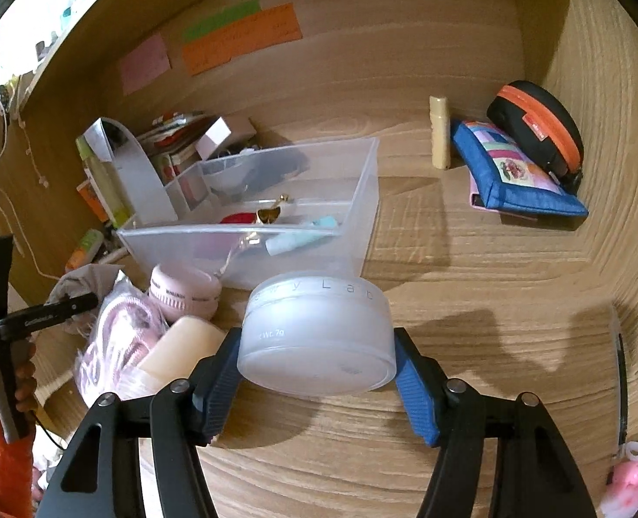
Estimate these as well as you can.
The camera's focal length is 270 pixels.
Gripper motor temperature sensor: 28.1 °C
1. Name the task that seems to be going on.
Gripping a frosted round container
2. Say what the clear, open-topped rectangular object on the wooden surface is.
It is a clear plastic storage bin.
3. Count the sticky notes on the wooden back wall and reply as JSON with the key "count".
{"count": 3}
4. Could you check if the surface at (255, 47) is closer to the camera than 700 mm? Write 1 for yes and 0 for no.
1
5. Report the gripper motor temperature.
28.1 °C
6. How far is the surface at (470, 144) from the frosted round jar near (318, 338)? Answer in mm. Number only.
279
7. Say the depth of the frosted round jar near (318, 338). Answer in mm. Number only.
86
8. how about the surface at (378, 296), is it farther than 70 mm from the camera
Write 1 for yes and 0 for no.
1
